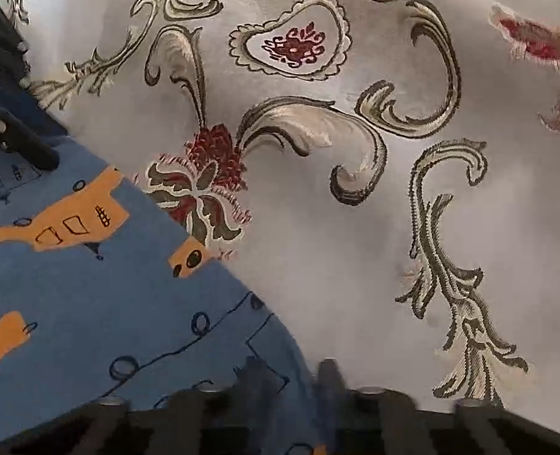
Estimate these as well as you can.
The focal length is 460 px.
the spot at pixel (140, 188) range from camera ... 0.235 m
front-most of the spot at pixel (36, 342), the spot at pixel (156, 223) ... the spot at pixel (36, 342)
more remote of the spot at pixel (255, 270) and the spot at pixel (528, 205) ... the spot at pixel (255, 270)
